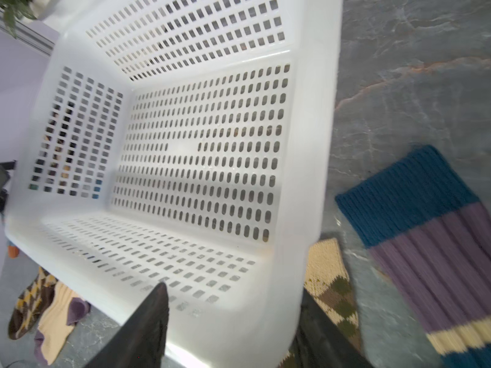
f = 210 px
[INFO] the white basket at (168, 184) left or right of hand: left
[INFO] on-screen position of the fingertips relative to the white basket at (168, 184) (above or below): below
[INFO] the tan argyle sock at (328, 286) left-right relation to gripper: right
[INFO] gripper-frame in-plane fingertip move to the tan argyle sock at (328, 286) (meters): right by 0.079 / down by 0.055
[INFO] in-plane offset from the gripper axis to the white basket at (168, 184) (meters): left by 0.073 / down by 0.031
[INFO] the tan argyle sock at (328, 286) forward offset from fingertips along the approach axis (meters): 0.048
